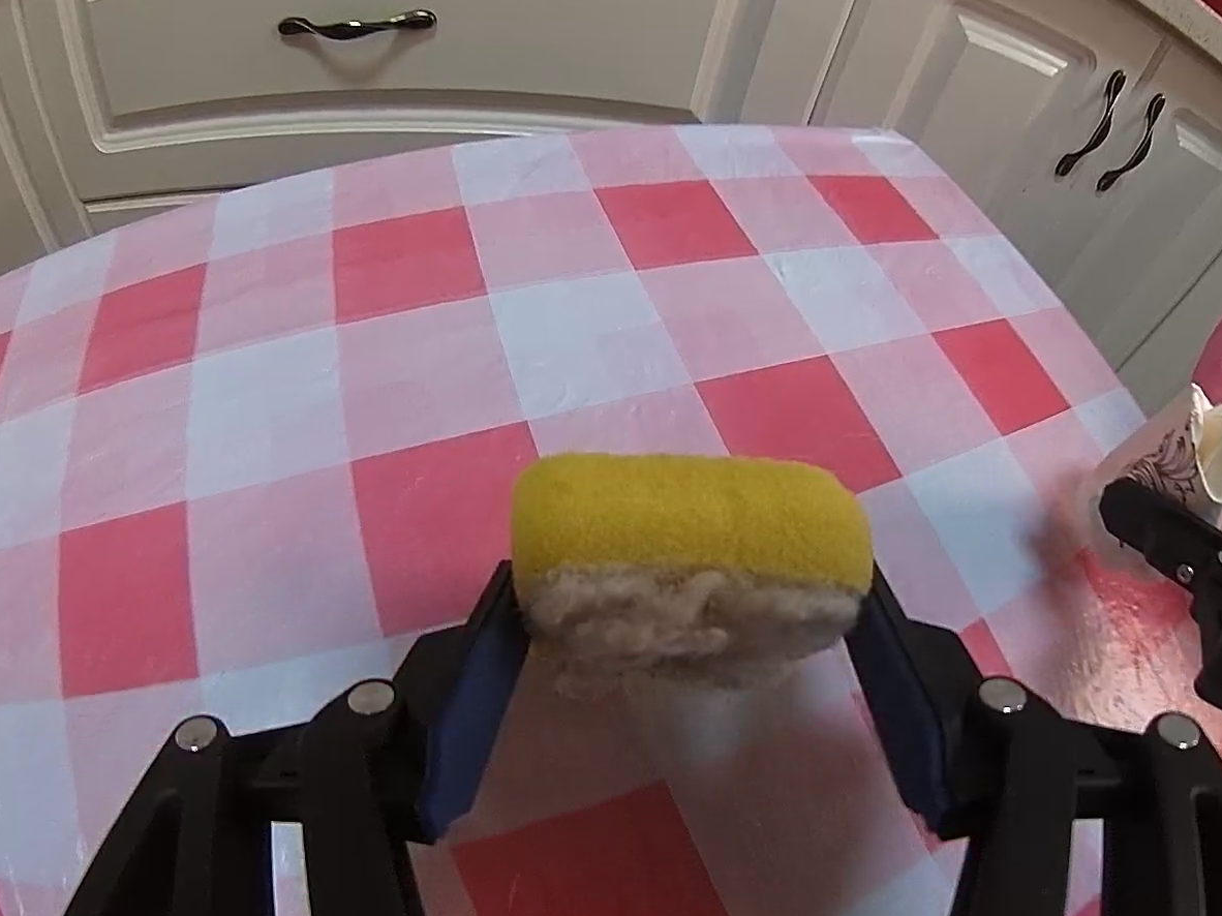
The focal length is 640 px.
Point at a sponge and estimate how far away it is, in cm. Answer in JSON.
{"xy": [716, 573], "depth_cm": 9.7}
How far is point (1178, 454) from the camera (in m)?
0.138
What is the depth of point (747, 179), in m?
0.299
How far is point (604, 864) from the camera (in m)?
0.126
